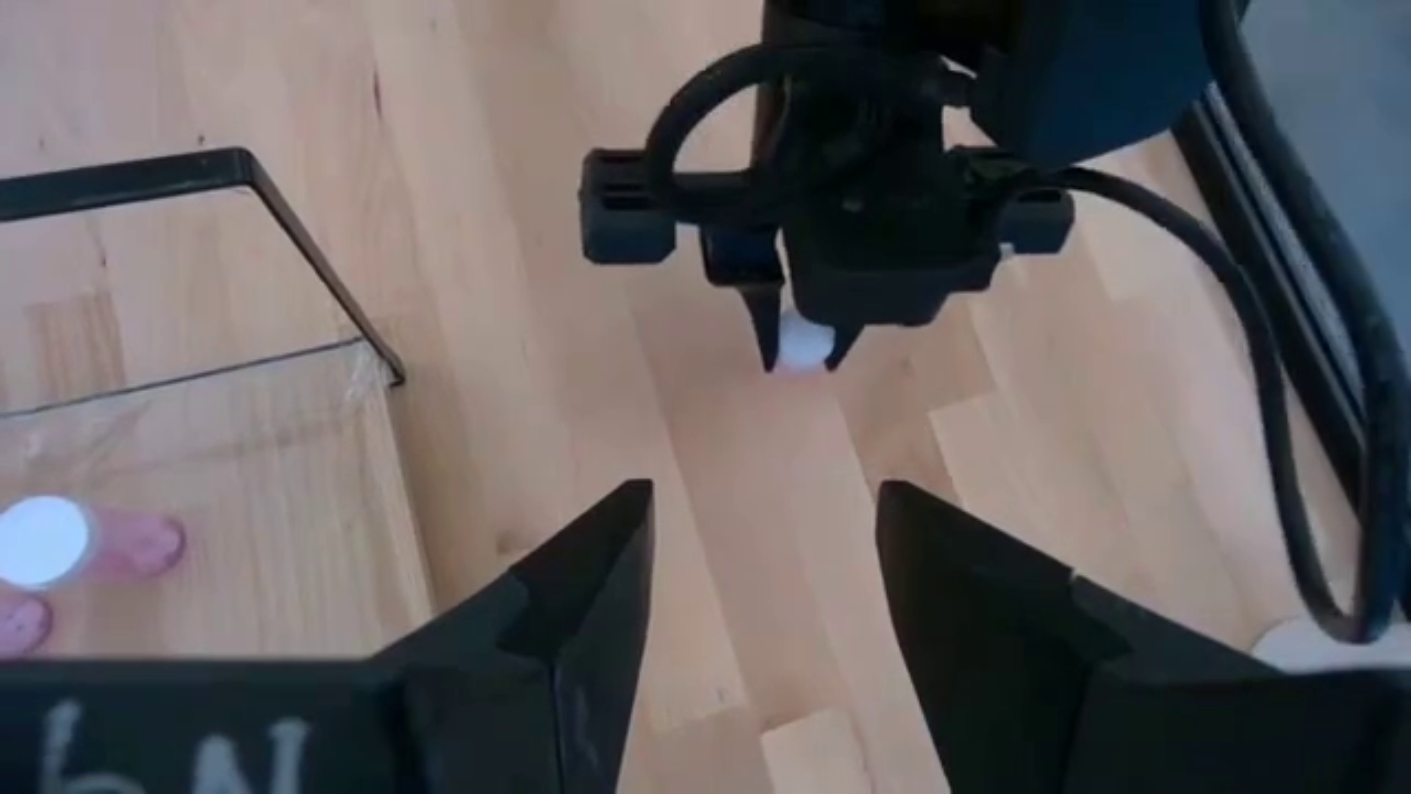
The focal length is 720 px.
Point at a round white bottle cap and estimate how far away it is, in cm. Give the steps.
Pixel: (47, 528)
Edge pixels: (47, 497), (47, 587)
Apparent size = 587 − 497 = 90 px
Actual size ≈ 2.8 cm
Distance from the camera = focal length × actual size ÷ apparent size = 720 × 2.8 ÷ 90 = 22.4 cm
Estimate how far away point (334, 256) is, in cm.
36.0
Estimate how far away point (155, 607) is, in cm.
27.3
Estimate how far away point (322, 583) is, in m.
0.28
